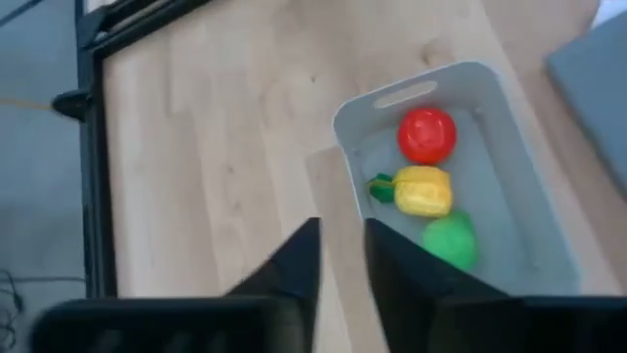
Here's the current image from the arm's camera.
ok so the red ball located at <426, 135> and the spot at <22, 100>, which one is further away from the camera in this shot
spot at <22, 100>
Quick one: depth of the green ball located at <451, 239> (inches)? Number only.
10.2
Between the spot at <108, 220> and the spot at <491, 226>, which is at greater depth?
spot at <108, 220>
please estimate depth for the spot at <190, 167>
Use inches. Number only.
16.5
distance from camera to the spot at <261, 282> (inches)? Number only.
2.5
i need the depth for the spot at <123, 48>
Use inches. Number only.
20.0
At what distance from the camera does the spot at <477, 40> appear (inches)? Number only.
12.9
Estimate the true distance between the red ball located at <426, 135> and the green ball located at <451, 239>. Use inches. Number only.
3.7
